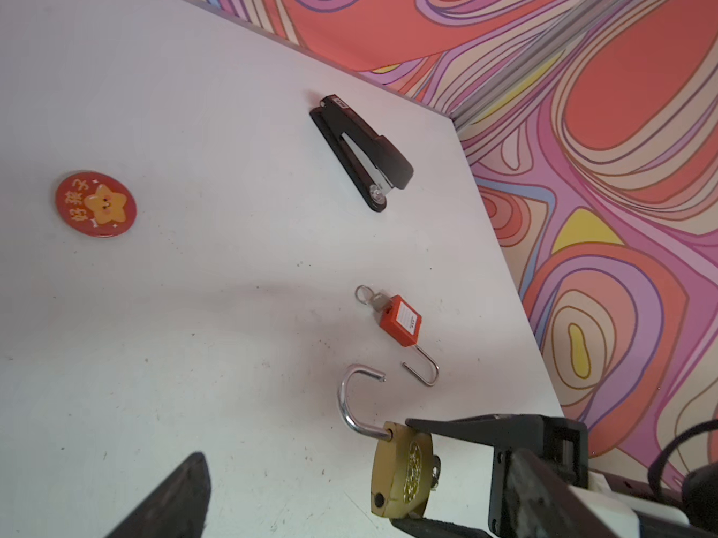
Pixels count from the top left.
If you index the photo as a matrix with rows counted from the top, does the brass padlock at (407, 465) sit in an earlier row than the long black stapler?
Answer: no
With equal real widths, which would appear narrower in the image: the brass padlock or the long black stapler?
Answer: the long black stapler
